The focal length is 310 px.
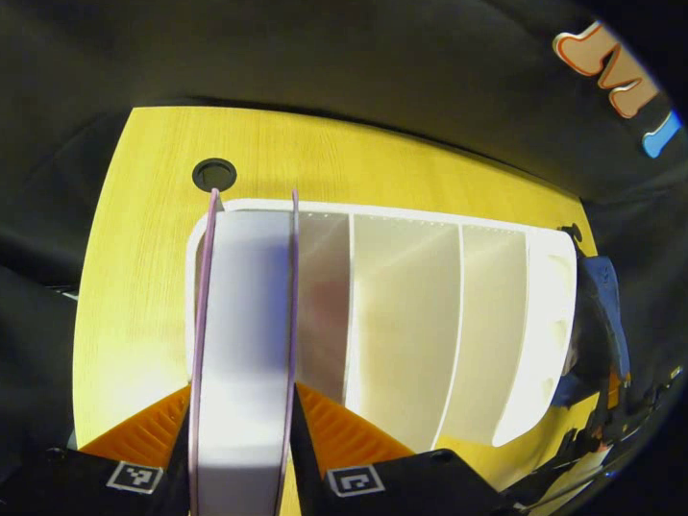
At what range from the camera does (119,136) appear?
0.322 metres

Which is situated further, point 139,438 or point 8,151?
point 8,151

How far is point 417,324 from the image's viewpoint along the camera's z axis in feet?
0.786

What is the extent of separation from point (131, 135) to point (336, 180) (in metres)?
0.288

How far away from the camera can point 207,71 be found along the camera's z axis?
0.273 metres

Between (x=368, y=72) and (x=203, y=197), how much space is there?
253 mm

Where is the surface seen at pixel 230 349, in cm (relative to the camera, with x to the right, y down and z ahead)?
(-3.9, 3.7, 9.9)

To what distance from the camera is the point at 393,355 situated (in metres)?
0.264

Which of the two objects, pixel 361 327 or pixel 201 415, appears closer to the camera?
pixel 201 415

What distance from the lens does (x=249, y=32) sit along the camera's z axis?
21.0cm

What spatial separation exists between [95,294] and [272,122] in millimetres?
349

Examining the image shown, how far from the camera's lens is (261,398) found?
97 mm

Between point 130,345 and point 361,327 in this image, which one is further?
point 361,327

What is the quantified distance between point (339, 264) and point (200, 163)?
26.0 centimetres

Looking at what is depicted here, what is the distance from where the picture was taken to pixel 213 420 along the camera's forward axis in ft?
0.286

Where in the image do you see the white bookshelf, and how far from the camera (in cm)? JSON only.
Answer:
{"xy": [406, 316], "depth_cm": 25.5}

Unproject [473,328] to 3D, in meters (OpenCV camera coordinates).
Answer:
(0.136, 0.077, 0.290)

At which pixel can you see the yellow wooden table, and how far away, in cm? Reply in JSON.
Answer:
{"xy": [137, 297], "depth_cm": 25.1}

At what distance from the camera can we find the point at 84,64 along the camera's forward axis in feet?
0.574
